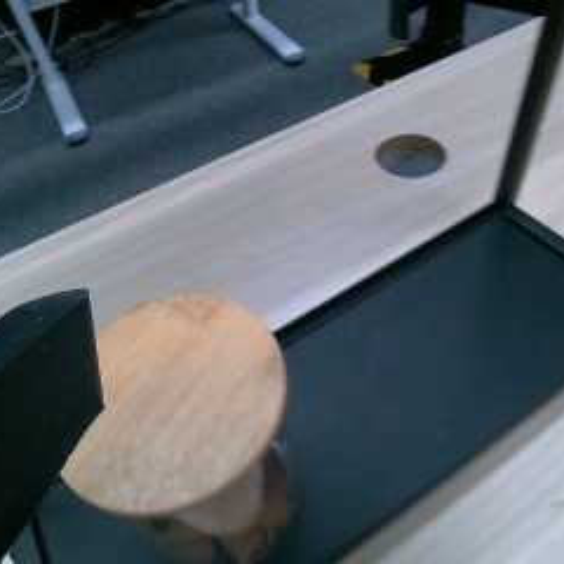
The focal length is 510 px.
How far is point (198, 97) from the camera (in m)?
1.634
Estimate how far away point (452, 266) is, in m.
0.273
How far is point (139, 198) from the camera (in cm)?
36.1
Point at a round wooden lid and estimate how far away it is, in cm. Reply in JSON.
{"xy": [184, 428], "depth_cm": 13.4}
